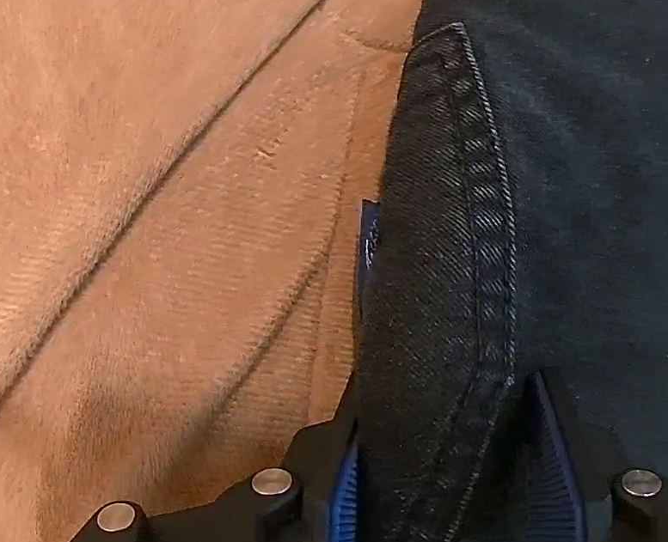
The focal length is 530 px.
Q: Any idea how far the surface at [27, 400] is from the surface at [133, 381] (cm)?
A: The distance is about 2.7 cm.
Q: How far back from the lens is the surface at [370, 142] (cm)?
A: 14.7 cm or so.
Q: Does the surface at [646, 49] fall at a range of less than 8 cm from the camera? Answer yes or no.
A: No.
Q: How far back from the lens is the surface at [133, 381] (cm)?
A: Close to 11.4 cm.
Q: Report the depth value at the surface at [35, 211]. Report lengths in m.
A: Roughly 0.109 m.
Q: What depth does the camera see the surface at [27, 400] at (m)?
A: 0.103 m, roughly.
